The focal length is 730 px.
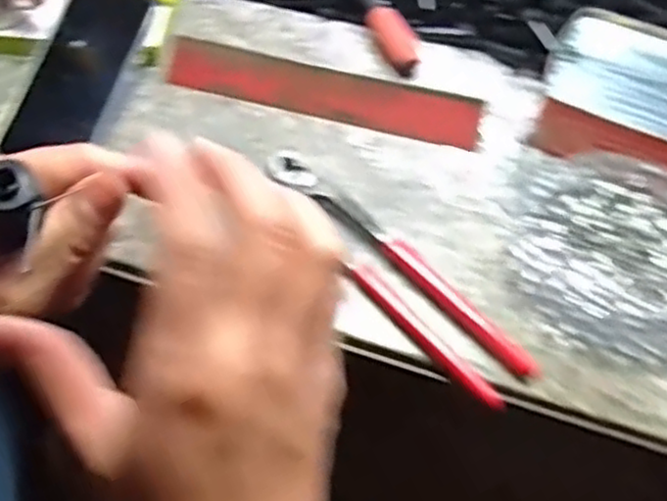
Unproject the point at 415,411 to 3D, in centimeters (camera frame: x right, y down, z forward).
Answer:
(10.3, 20.7, 99.4)

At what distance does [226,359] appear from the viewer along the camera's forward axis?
0.210m

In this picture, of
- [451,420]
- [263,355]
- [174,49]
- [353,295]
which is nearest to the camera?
[263,355]

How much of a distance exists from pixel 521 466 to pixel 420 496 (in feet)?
0.437

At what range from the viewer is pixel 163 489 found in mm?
211

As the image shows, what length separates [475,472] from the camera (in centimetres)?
98.0

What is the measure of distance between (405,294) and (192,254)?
262mm

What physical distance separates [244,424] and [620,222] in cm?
34.0

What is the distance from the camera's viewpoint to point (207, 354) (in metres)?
0.206

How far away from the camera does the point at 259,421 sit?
0.219 meters

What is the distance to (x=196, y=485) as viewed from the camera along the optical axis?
8.39 inches

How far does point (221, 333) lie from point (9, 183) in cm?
8.3

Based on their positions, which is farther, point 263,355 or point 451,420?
point 451,420

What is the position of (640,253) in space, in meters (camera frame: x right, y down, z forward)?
(0.183, 0.000, 0.466)

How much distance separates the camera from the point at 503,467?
3.187 feet

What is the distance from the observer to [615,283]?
45.3 cm

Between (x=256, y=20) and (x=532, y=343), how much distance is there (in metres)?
0.325

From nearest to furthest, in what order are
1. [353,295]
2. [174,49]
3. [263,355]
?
1. [263,355]
2. [353,295]
3. [174,49]

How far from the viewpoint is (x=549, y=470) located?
3.130 ft

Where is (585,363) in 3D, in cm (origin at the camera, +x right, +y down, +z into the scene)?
(14.2, 6.3, 44.5)

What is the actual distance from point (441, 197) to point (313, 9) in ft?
0.664

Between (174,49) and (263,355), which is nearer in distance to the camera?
(263,355)

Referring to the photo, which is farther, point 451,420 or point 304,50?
point 451,420
